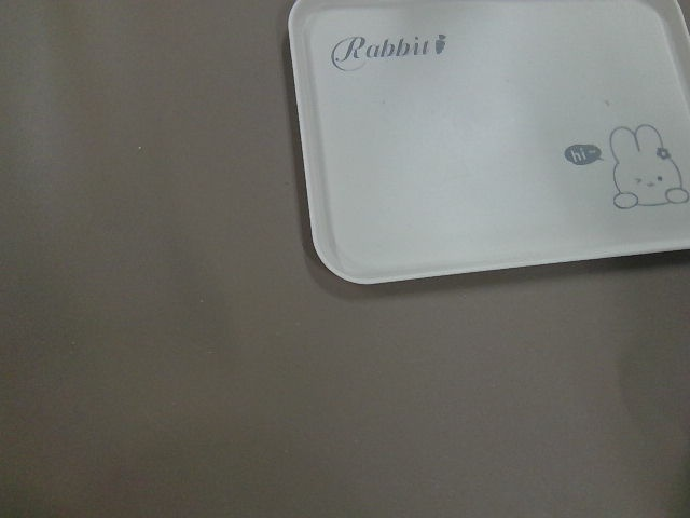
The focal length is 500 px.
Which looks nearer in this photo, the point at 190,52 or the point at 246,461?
the point at 246,461

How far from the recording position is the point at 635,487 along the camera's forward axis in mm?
315

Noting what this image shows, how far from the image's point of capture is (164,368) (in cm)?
30.5

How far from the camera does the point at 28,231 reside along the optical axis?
0.315m

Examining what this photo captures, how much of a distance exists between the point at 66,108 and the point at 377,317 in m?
0.251

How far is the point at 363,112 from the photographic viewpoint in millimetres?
355

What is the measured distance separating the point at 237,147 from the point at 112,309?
13.2 cm

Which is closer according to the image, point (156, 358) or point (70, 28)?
point (156, 358)

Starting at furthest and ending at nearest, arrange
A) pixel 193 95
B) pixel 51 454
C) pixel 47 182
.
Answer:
1. pixel 193 95
2. pixel 47 182
3. pixel 51 454

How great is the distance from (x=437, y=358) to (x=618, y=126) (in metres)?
0.223

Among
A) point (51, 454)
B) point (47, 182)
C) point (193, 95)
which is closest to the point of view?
point (51, 454)

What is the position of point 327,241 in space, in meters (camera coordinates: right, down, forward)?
(-0.012, -0.014, 0.330)

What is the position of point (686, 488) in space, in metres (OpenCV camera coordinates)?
(0.218, 0.145, 0.318)

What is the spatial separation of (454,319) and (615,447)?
0.129 metres

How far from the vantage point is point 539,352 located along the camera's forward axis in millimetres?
329

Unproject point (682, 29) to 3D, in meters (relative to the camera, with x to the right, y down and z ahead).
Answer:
(0.266, -0.183, 0.392)

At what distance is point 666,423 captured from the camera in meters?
0.326

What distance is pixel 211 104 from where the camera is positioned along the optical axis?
34.6 cm

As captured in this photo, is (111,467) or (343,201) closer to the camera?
(111,467)

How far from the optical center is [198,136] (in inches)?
13.38

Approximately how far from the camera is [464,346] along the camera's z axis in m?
0.325

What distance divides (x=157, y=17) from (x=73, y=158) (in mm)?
118

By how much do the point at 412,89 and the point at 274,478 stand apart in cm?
27.7
